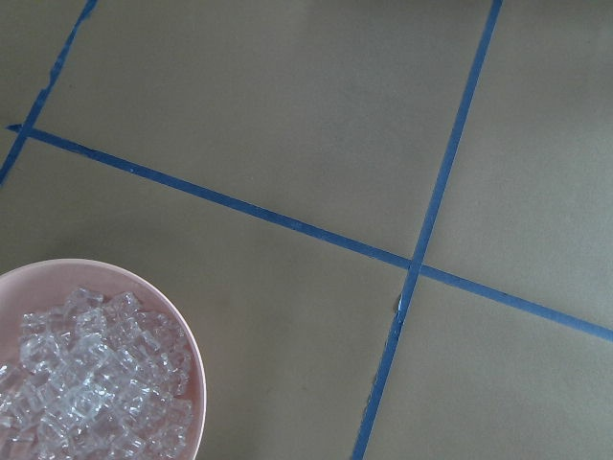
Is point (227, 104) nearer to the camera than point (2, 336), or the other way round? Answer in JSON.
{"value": "point (2, 336)"}
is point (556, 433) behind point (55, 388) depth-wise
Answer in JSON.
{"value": true}
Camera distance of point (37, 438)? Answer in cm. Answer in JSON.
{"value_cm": 34.4}
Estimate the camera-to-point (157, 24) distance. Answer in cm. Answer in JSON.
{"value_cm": 46.4}
